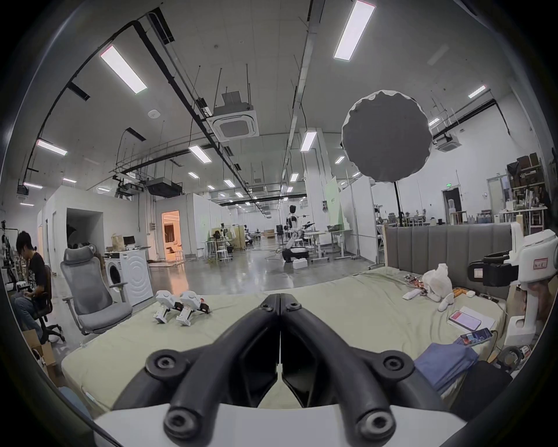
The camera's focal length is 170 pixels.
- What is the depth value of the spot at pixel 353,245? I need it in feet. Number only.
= 12.8
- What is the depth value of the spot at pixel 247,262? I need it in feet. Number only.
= 16.8
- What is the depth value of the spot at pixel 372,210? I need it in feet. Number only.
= 8.9
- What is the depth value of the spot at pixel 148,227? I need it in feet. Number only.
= 19.4
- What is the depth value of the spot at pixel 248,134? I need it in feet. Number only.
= 11.7
